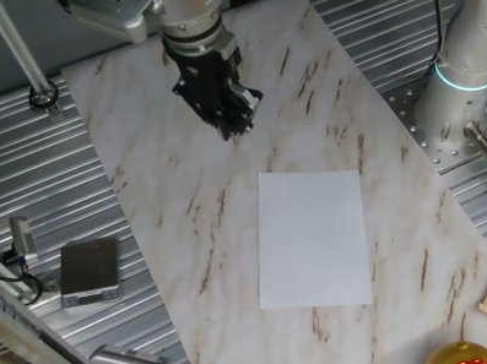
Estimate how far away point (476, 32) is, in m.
0.959
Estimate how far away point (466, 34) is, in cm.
97.6
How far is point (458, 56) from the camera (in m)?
1.022
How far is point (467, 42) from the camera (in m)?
0.985
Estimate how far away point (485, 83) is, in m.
1.071
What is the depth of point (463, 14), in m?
0.963
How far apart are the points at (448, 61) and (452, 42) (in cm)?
4.3
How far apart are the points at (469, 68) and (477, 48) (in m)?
0.049
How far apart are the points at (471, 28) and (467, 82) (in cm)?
12.3
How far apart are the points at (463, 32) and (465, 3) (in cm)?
5.2
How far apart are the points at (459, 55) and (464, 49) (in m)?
0.018
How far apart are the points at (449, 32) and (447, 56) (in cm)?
4.7
